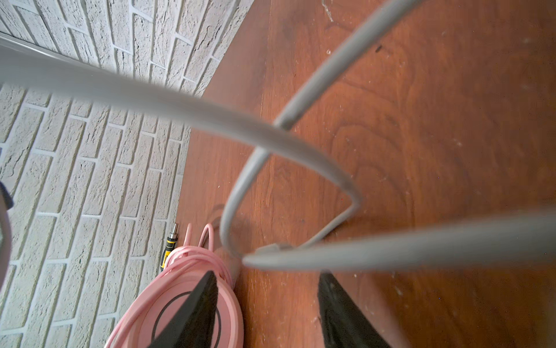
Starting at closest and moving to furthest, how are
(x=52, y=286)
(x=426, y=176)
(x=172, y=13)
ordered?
(x=426, y=176), (x=172, y=13), (x=52, y=286)

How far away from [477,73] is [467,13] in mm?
28

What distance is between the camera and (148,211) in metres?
0.667

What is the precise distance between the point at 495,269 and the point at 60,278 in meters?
0.825

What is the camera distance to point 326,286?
3.33 inches

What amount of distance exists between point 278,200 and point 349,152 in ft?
0.255

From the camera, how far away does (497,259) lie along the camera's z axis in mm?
65

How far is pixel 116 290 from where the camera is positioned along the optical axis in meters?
0.590

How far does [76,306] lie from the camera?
0.539 m

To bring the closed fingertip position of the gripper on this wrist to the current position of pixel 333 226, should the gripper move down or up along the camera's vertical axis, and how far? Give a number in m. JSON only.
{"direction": "up", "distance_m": 0.018}

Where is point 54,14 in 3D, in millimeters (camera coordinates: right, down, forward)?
(-512, -351, 470)

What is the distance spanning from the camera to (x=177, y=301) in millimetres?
166

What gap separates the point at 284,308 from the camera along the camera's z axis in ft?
0.470

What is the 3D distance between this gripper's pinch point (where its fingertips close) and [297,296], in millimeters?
57

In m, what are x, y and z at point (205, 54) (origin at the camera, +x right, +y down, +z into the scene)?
(-0.167, -0.296, 0.536)

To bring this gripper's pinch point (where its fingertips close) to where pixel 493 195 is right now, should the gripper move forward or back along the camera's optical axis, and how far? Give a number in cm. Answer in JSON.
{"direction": "back", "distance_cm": 2.6}

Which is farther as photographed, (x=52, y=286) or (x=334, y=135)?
(x=52, y=286)

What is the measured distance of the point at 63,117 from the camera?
584 mm

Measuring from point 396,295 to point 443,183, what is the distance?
50mm

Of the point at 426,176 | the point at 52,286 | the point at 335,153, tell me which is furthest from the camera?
the point at 52,286

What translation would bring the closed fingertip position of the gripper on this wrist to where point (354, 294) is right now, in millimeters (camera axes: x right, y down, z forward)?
(47, 11, 8)

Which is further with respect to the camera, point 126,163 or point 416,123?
point 126,163

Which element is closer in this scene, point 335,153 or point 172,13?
point 335,153

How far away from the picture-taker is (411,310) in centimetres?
8.1

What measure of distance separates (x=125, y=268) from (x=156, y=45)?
2.057ft

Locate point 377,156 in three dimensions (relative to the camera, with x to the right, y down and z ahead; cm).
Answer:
(6.0, -0.7, 10.6)

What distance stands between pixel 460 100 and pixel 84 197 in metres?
0.805
